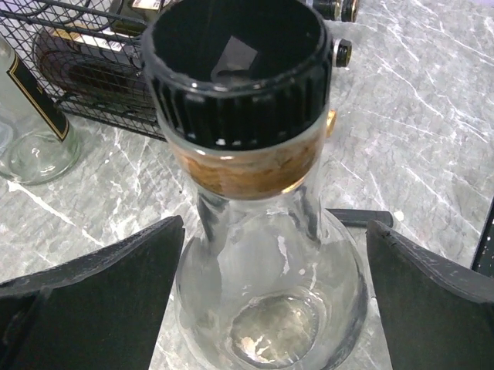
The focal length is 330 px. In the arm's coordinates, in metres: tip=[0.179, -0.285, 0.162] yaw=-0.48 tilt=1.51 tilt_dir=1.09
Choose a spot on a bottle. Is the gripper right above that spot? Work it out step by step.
Bottle: pixel (19, 136)
Spot straight below the gripper: (280, 315)
Error right in the image ≈ -0.232 m
Error up in the image ≈ 0.130 m
Image right, in the arm's axes = (cos(yaw), sin(yaw)) = (cos(-0.48), sin(-0.48)) = (0.887, -0.462)
Image up, in the arm's axes = (-sin(yaw), cos(yaw)) = (0.462, 0.887)
Move = error right · image right + error up · image up = -0.232 · (0.887, -0.462) + 0.130 · (0.462, 0.887) = (-0.146, 0.222) m
Target = tip + move = (0.179, -0.285) + (-0.146, 0.222) = (0.033, -0.063) m
Distance to move = √((-0.146)² + 0.222²) = 0.266 m
Lined up (within 0.02 m)? 0.266 ≥ 0.02, so no
